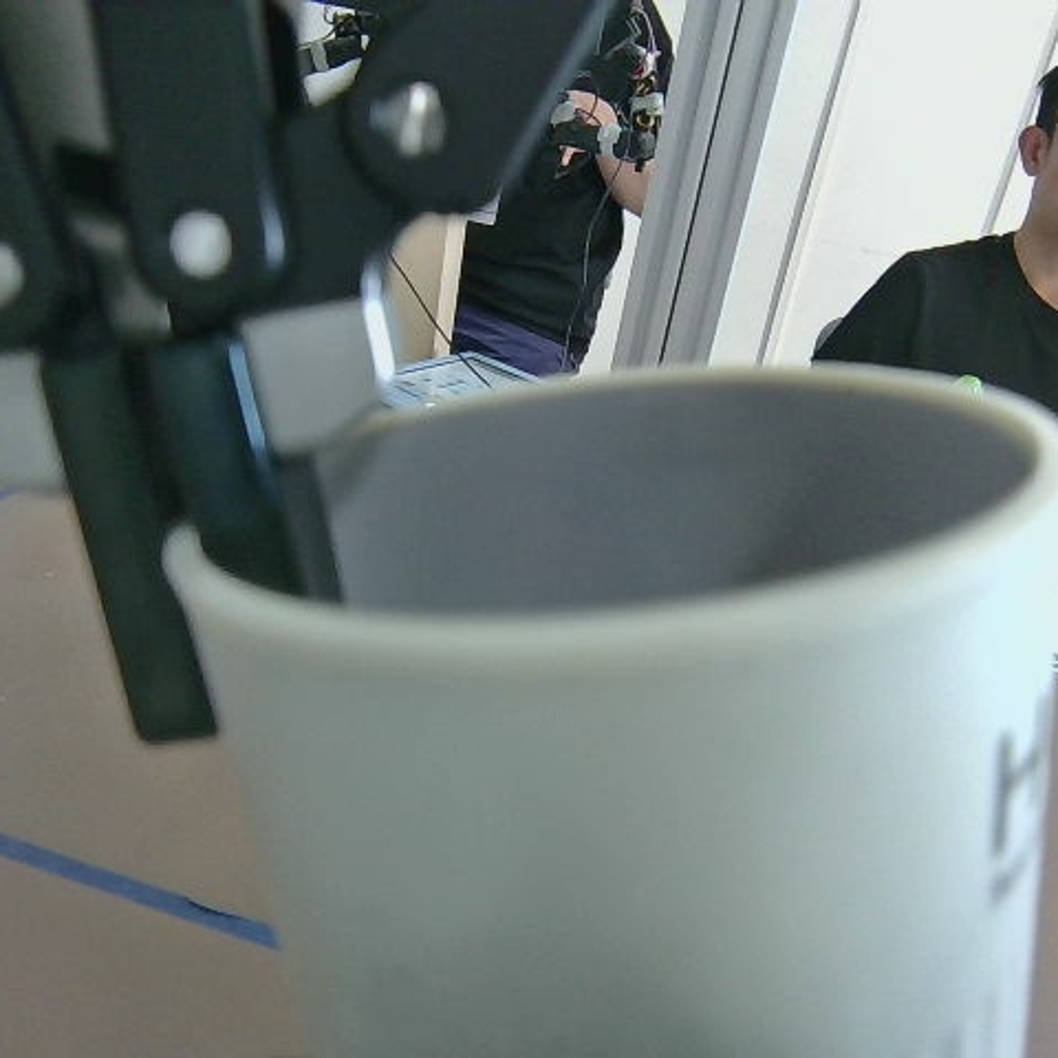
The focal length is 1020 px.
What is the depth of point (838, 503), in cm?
13.3
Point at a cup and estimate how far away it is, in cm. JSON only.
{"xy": [653, 759], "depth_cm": 7.7}
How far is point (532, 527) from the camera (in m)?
0.151
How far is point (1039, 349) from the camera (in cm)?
143.3
